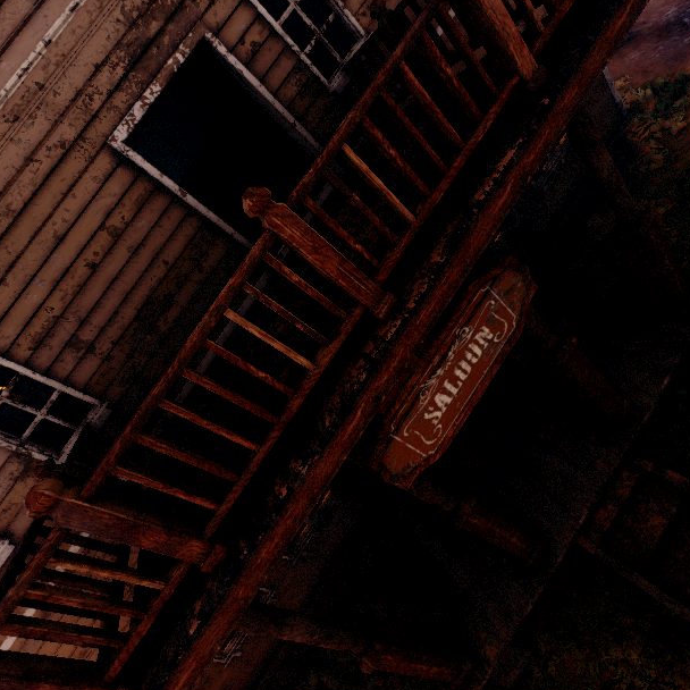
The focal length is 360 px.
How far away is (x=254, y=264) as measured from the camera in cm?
199

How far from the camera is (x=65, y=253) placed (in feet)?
13.5

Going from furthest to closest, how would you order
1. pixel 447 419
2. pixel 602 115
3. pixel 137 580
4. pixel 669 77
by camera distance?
pixel 669 77 → pixel 602 115 → pixel 447 419 → pixel 137 580

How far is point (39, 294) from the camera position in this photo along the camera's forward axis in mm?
4106

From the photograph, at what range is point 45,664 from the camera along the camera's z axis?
6.78ft

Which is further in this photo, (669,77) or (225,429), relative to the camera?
(669,77)

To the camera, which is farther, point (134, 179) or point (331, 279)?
point (134, 179)

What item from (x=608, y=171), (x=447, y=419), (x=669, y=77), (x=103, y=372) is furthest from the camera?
(x=669, y=77)

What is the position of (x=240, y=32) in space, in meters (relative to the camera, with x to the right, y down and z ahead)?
(-1.26, -3.79, 4.34)

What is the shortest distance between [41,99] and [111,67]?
0.80m

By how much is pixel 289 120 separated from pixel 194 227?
73.3 inches

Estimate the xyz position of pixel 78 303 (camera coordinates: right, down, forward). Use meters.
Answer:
(-3.16, -0.50, 4.29)

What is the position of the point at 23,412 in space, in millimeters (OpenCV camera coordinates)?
(-9610, 2012, 10820)

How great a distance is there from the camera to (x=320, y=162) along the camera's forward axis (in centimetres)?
202

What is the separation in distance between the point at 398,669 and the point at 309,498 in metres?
2.94

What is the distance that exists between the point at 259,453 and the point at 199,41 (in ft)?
15.4

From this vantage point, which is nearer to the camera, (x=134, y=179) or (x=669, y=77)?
(x=134, y=179)

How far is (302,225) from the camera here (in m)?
2.03

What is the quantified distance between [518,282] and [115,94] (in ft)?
15.4

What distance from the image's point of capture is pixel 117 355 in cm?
457

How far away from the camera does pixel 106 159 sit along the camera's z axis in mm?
4088

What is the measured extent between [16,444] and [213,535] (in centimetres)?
367

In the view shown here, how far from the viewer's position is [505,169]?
92.2 inches
